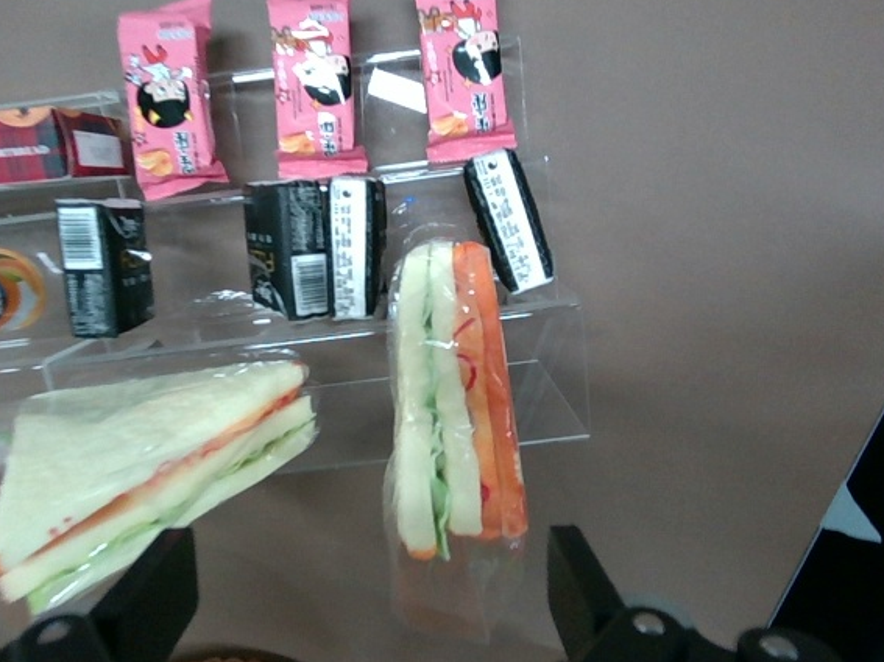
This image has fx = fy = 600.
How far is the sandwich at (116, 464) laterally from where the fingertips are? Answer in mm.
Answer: 116 mm left, approximately.
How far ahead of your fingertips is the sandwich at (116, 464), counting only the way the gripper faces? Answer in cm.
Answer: 9.2 cm forward.
